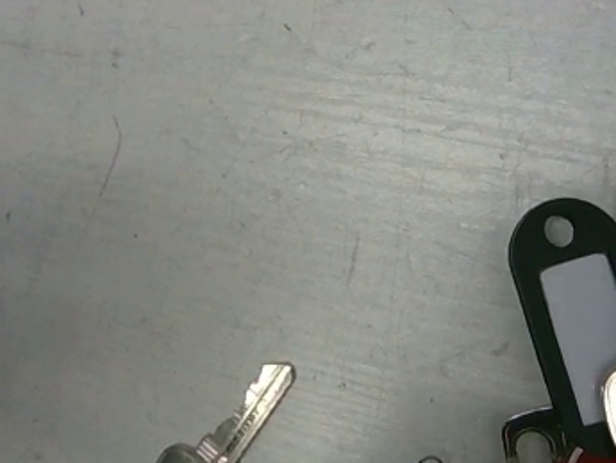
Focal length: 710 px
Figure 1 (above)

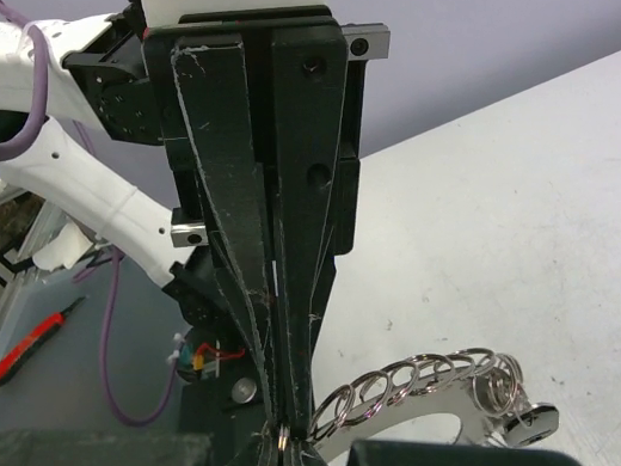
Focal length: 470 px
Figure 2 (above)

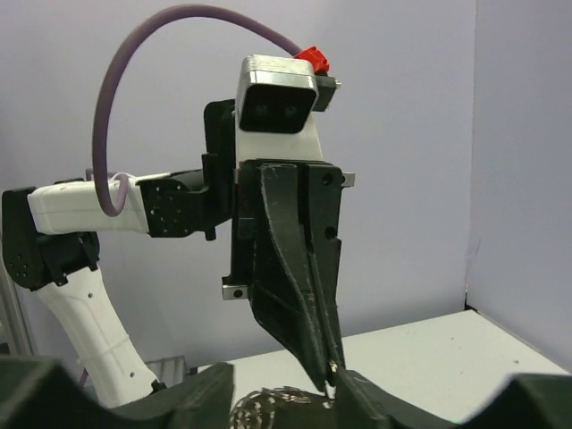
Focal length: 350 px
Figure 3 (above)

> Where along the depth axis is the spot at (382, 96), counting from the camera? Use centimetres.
Close to 74.3 cm.
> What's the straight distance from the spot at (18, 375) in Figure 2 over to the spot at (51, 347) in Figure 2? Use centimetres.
Around 6.3 cm.
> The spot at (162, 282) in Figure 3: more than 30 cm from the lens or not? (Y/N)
Y
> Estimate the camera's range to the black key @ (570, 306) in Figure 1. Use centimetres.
13.0 cm or so.
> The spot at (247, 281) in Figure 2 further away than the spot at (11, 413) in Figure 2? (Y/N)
N
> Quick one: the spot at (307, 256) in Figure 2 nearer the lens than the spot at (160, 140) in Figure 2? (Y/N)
Y
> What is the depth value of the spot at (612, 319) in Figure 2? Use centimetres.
I'd estimate 41.2 cm.
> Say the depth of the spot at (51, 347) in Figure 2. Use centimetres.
About 69.8 cm from the camera.
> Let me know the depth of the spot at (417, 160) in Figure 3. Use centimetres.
Roughly 79.9 cm.
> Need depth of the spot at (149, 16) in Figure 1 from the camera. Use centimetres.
16.1 cm or so.
